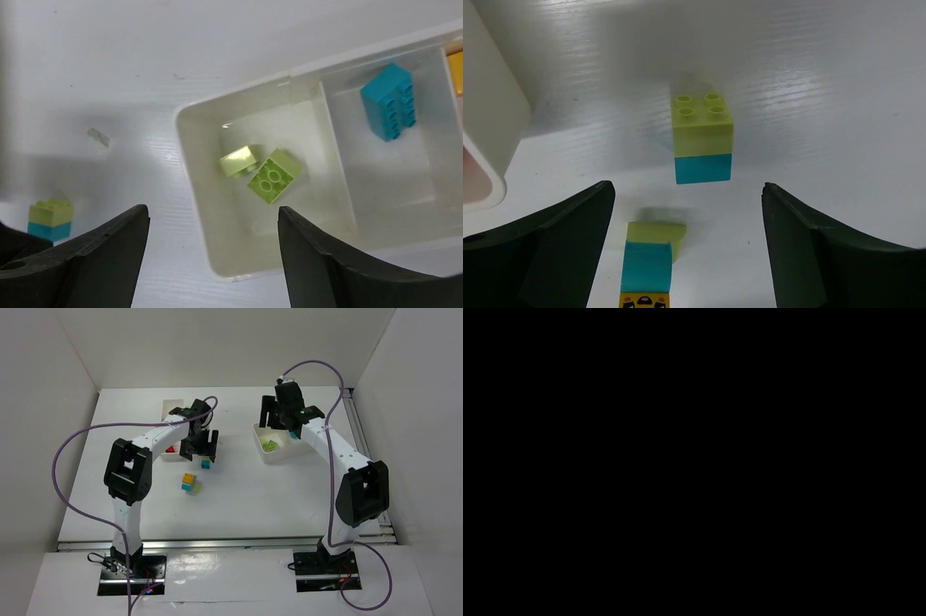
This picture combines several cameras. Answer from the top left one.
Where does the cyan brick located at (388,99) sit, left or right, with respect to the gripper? right
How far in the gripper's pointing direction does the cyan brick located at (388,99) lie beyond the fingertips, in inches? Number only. 4.2
